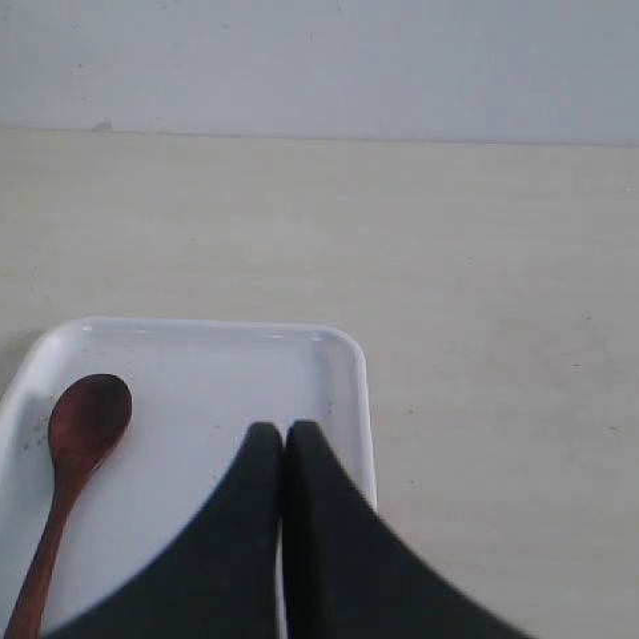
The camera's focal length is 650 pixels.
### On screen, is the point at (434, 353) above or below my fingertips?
Above

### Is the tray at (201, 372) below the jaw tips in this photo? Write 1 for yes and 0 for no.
0

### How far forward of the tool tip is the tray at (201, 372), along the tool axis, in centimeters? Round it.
About 24 cm

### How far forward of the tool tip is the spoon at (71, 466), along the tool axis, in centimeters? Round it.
About 17 cm

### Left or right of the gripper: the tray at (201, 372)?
Left

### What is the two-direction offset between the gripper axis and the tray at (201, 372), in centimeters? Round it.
5 cm left and 11 cm down

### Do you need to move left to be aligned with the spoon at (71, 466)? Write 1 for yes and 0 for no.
1

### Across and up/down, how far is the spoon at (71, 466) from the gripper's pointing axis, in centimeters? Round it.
10 cm left and 12 cm down

